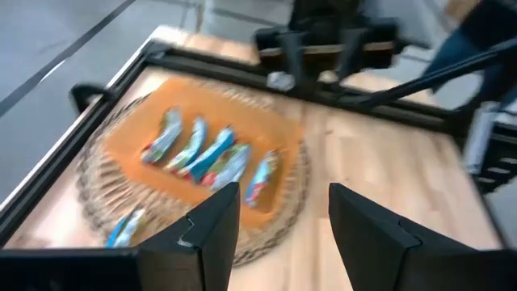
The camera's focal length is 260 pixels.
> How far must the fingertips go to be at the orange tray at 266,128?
37.5 cm.
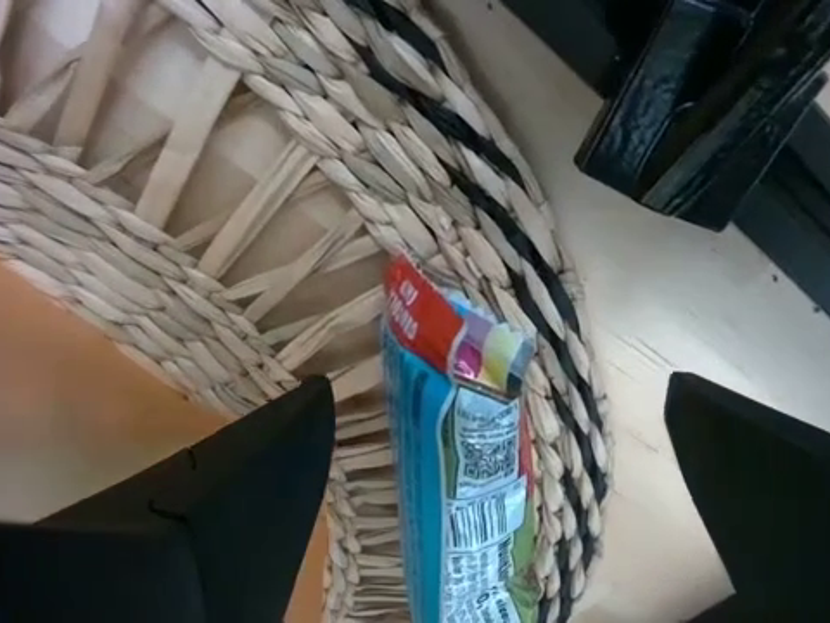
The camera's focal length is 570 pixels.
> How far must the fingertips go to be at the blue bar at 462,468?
1.8 cm.
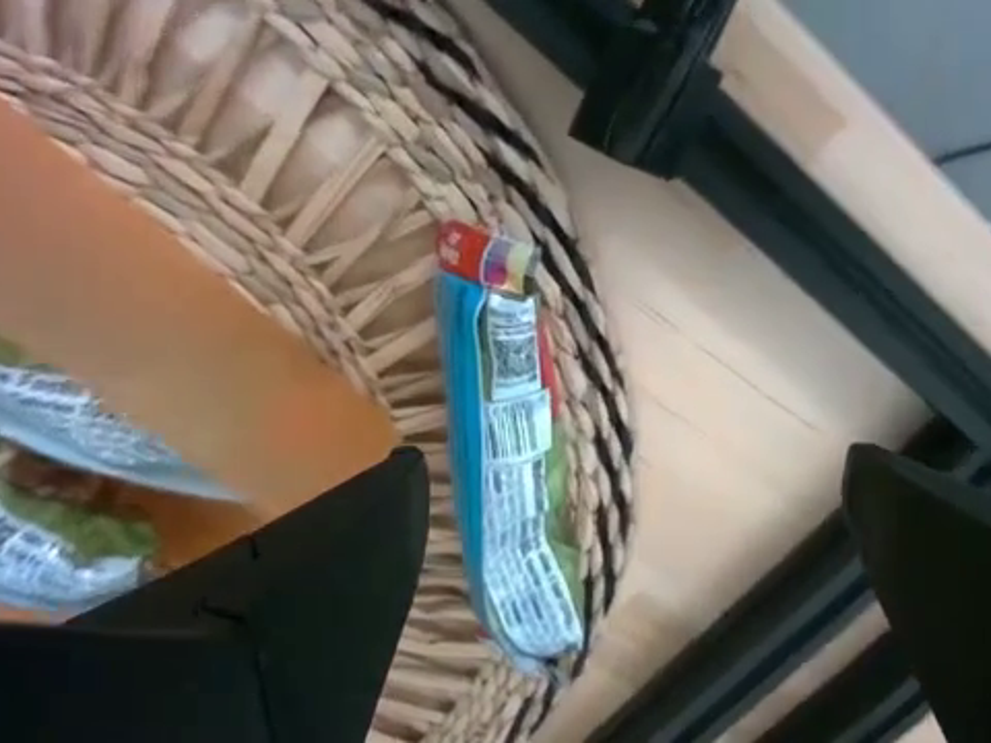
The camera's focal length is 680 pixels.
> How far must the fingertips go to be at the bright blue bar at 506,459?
6.4 cm.
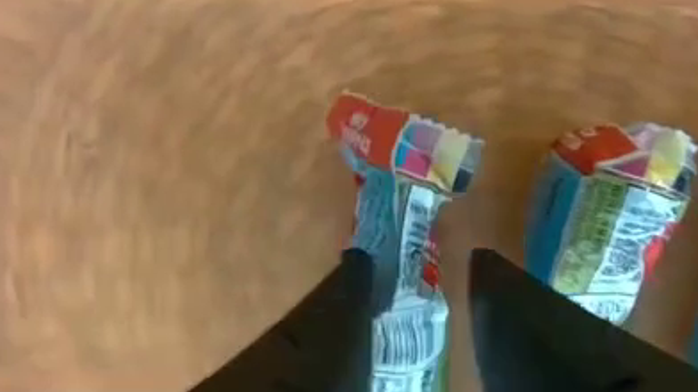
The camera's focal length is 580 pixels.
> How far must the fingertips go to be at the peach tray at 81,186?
9.0 cm.
